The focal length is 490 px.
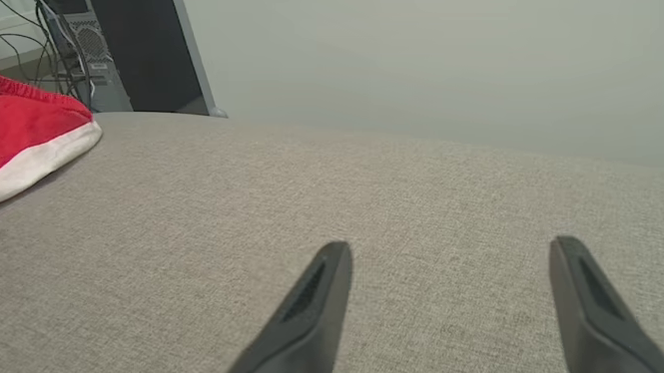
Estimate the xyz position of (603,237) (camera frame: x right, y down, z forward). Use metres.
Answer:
(0.157, 0.030, 0.262)

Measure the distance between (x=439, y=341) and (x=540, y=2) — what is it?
0.53m

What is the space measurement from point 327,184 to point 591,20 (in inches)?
16.85

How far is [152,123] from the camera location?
1.956ft

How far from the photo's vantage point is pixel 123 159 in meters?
0.49

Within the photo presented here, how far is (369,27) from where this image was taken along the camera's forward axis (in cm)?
75.4

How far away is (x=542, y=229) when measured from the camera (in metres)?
0.28

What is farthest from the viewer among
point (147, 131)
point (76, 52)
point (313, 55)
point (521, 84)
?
point (76, 52)

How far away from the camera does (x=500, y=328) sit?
21.6cm

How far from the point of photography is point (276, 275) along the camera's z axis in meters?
0.28

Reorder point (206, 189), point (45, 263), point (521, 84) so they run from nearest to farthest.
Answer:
point (45, 263)
point (206, 189)
point (521, 84)

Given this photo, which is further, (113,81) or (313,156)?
(113,81)

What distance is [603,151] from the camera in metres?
0.63

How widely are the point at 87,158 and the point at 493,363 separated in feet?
1.40

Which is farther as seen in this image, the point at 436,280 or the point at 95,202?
the point at 95,202

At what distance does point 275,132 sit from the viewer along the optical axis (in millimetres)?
520

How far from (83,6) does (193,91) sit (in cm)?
48.1

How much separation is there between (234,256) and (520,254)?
167mm

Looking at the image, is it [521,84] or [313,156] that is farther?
[521,84]

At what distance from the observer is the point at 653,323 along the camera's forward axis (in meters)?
0.20

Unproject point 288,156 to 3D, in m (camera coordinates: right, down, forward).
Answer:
(-0.036, -0.026, 0.445)

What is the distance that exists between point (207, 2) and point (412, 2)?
0.39 metres

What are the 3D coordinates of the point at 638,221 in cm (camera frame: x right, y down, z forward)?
(18.7, 2.1, 27.2)
